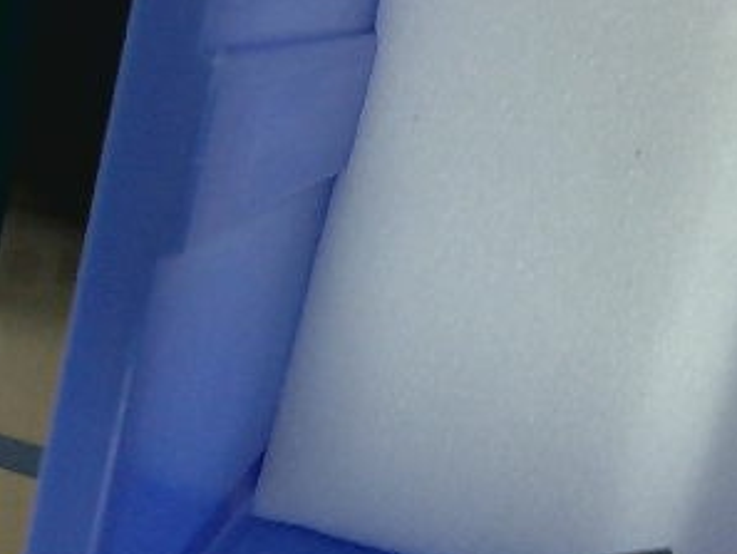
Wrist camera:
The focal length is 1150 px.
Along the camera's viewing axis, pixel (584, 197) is 272mm out.
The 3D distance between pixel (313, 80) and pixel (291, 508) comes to 123mm.
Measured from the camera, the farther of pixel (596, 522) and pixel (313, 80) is pixel (596, 522).
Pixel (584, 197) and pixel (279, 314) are 77mm apart.
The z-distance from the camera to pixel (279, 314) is 268mm.
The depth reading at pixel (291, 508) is 301mm.
